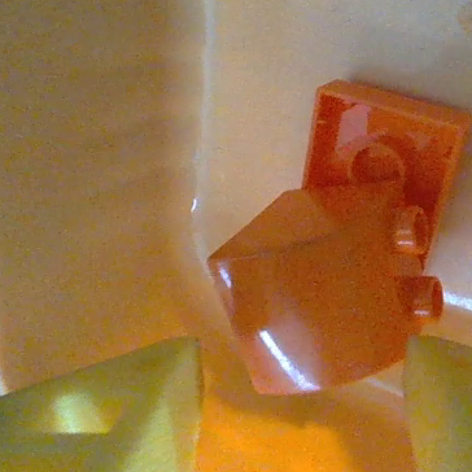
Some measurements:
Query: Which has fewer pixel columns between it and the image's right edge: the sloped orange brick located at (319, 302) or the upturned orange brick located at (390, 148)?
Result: the upturned orange brick
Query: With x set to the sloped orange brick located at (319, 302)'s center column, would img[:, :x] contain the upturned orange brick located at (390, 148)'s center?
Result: no
